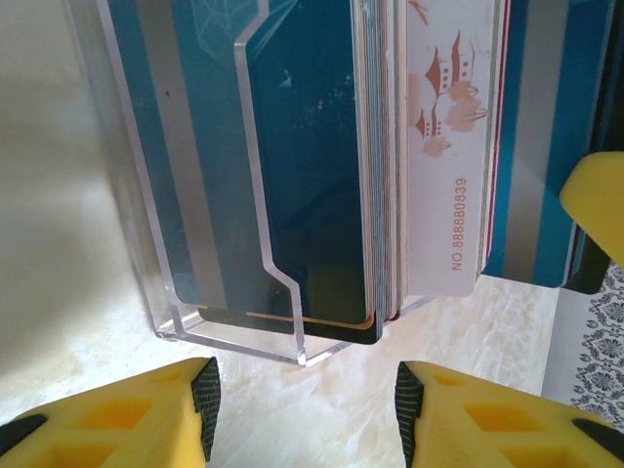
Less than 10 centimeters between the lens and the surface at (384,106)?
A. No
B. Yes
B. Yes
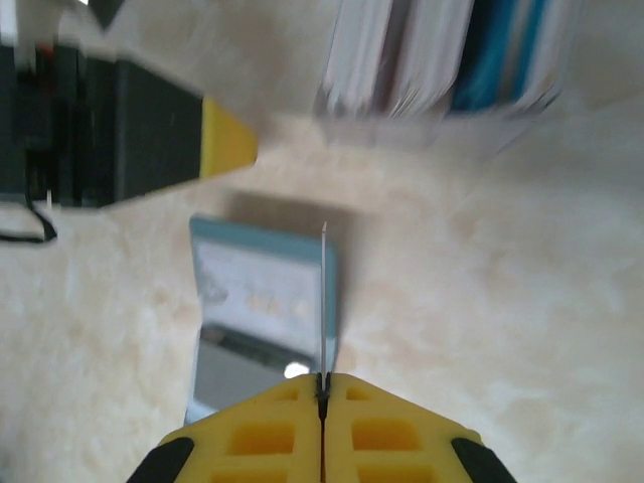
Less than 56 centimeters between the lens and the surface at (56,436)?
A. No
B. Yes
B. Yes
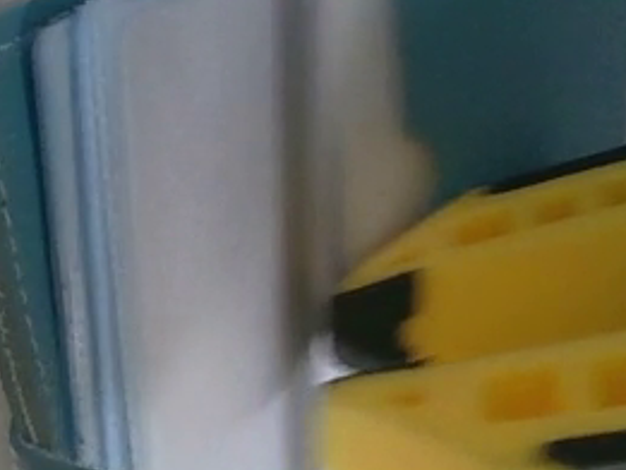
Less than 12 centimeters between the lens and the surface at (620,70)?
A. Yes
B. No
B. No
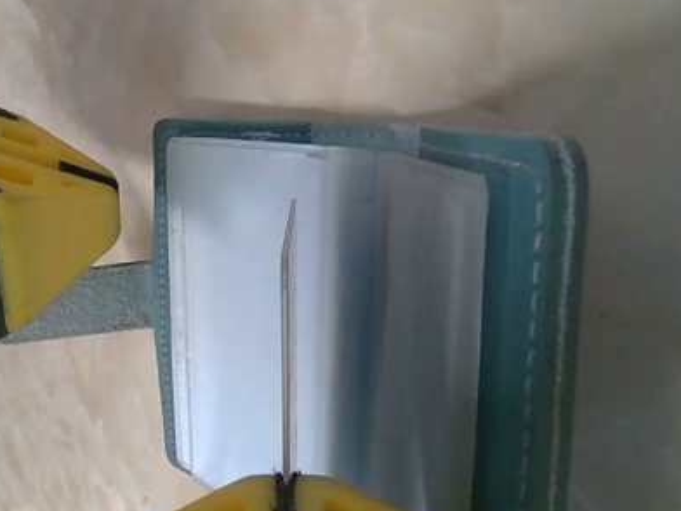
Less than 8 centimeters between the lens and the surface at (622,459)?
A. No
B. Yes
A. No
